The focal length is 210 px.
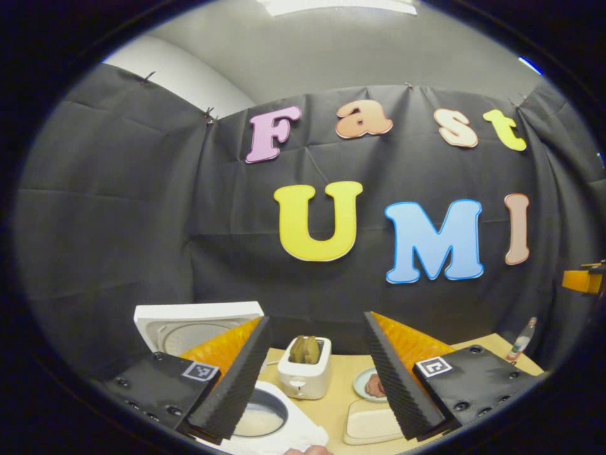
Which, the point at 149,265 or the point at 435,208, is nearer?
the point at 435,208

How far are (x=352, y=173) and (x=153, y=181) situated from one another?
2.968ft

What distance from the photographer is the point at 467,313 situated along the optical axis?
1.682 ft

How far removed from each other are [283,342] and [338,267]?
47.3cm

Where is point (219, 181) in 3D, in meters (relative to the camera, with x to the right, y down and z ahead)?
(-0.427, -0.265, 0.942)

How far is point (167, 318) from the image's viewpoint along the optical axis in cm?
24.8

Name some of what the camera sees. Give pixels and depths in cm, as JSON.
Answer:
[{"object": "toaster", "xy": [304, 376], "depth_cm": 39.8}]

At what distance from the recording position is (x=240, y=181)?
0.904 metres

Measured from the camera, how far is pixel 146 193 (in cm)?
71.3

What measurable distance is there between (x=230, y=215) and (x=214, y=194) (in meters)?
0.175

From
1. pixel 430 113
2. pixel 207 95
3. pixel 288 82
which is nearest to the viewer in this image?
pixel 430 113

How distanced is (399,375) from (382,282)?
0.659 meters

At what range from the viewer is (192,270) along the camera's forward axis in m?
0.918

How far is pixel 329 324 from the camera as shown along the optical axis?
2.318 feet

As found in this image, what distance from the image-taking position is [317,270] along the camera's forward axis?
28.75 inches

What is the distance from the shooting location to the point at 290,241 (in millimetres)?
778

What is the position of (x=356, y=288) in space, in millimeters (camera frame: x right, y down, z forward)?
(193, 252, 684)

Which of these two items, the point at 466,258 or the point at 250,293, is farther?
the point at 250,293
